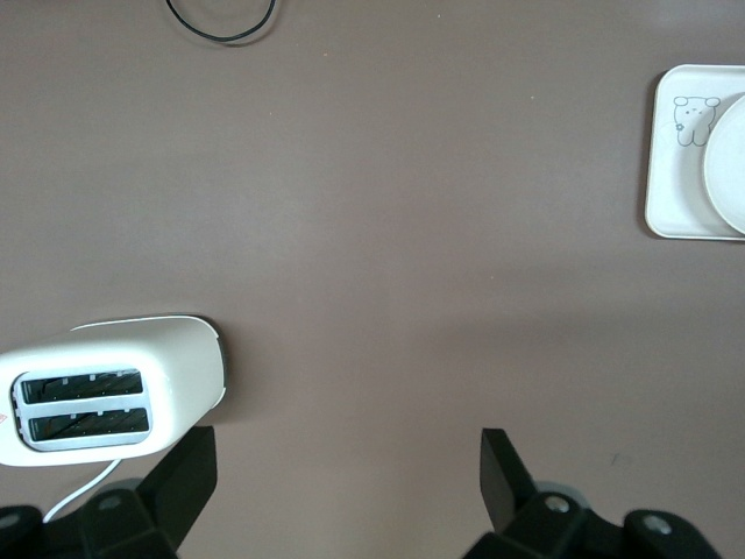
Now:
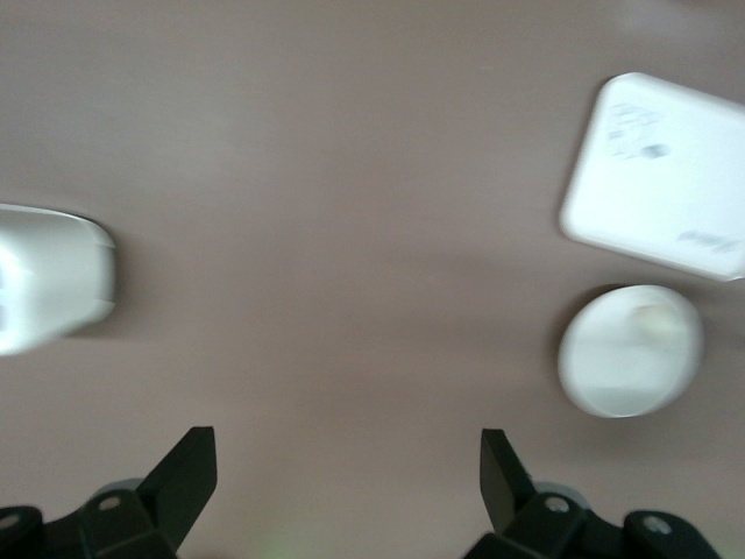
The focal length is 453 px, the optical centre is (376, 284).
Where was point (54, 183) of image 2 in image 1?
[165, 289]
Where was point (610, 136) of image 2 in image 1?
[676, 129]
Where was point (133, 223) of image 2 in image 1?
[236, 311]
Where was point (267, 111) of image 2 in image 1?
[336, 185]
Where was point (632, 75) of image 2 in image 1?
[683, 66]
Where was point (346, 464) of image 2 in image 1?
[474, 511]
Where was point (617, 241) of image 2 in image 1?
[709, 231]
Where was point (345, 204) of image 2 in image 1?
[424, 254]
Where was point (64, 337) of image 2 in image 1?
[192, 426]
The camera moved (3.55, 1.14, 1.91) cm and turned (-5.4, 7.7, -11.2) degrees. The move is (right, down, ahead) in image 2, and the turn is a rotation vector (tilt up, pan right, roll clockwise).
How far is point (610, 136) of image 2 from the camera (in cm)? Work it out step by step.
Match in image 1: (676, 129)
Lens distortion: small
With the camera's turn undone = (676, 129) rotated by (5.4, -7.7, 11.2) degrees = (629, 148)
Parallax in x = 629 - 610 = 19 px
Pixels from centre = 629 - 376 = 253 px
Depth = (focal length * move right - pixels from centre * move ahead) / parallax = (453 * 3.55 - 253 * 1.91) / 19 = (1608.15 - 483.23) / 19 = 1124.92 / 19 = 59.2 cm
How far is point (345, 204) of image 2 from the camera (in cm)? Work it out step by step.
Match in image 1: (424, 254)
Lens distortion: small
With the camera's turn undone = (424, 254) rotated by (5.4, -7.7, 11.2) degrees = (373, 215)
Parallax in x = 373 - 345 = 28 px
Pixels from centre = 373 - 376 = -3 px
Depth = (focal length * move right - pixels from centre * move ahead) / parallax = (453 * 3.55 - (-3) * 1.91) / 28 = (1608.15 - (-5.73)) / 28 = 1613.88 / 28 = 57.6 cm
